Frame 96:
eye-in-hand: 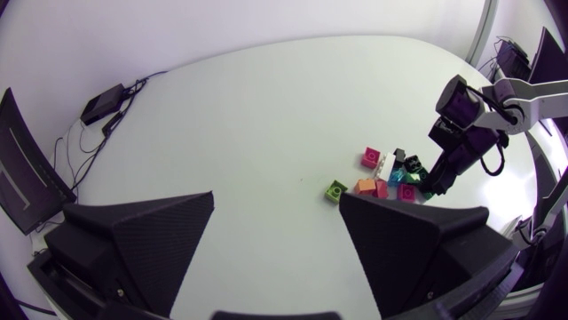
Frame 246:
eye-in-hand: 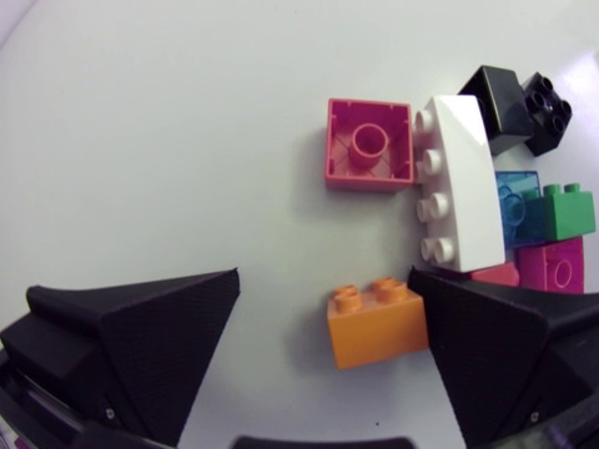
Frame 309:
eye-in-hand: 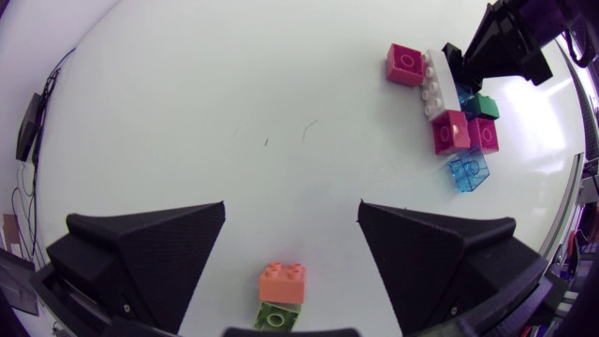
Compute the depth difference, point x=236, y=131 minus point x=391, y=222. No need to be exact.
11 cm
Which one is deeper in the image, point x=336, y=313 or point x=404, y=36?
point x=404, y=36
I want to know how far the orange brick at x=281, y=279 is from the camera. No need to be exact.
13 cm
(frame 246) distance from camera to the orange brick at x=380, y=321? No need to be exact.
8 cm
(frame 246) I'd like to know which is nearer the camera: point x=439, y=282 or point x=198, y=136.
point x=439, y=282
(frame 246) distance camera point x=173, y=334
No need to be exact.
7 cm
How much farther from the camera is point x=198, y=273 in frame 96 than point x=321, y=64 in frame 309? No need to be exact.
10 cm
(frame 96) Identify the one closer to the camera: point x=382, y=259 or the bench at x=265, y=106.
point x=382, y=259
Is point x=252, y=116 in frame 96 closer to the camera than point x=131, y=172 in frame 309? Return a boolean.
false
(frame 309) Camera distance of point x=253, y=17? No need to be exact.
21 cm
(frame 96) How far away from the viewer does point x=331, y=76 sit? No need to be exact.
55 cm
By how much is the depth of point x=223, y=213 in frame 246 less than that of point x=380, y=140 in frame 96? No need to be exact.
28 cm
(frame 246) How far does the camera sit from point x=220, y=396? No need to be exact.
12 cm
